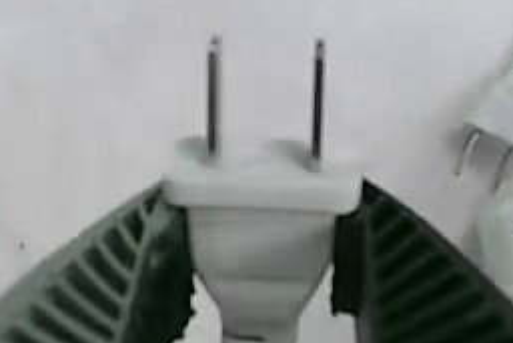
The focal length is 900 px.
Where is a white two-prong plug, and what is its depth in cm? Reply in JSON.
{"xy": [263, 205], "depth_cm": 11.8}
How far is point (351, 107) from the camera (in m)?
0.297
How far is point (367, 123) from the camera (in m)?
0.297
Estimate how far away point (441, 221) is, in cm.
29.2
